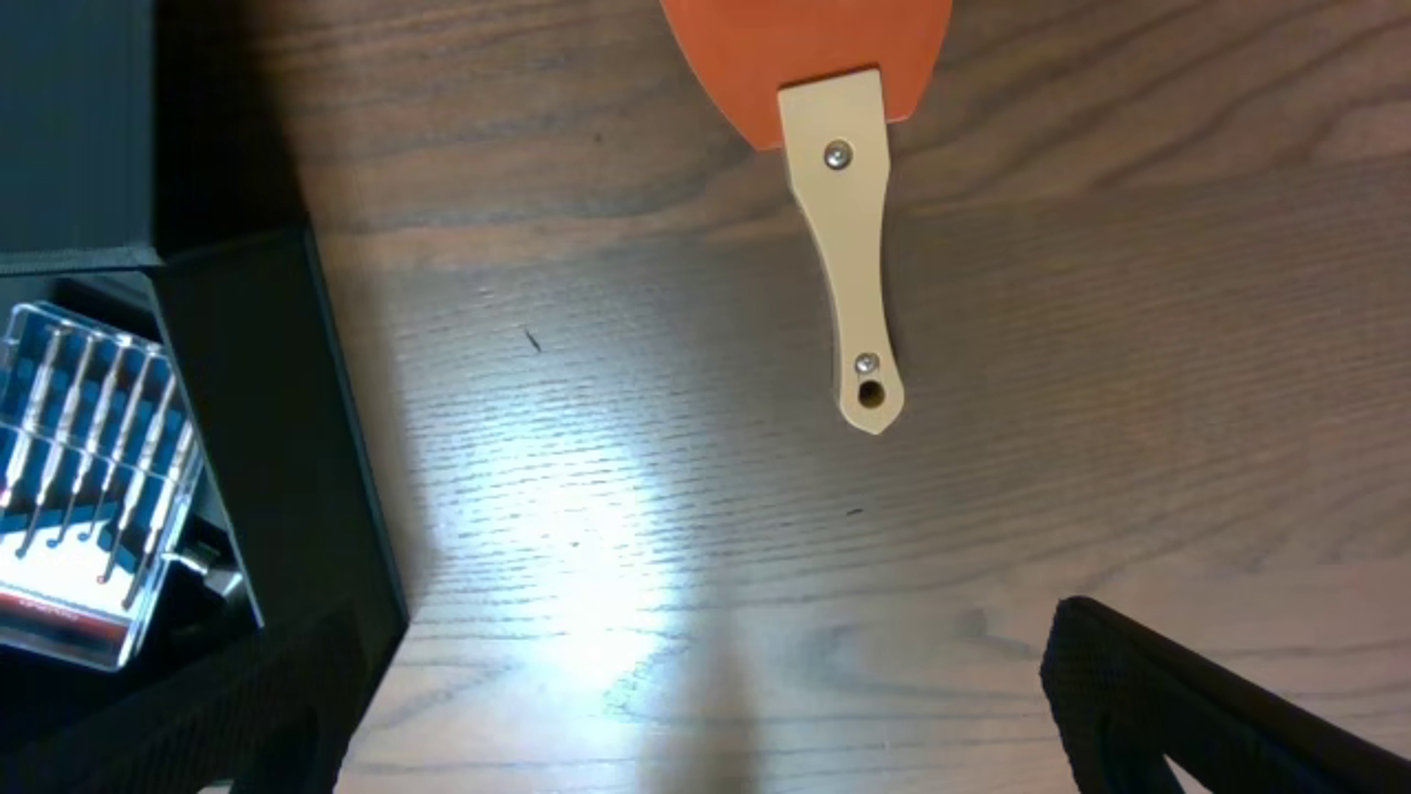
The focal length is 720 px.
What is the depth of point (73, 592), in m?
0.281
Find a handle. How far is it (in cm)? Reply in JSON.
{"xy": [830, 109], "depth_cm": 23.2}
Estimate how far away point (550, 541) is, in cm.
30.7
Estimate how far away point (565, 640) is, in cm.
32.5
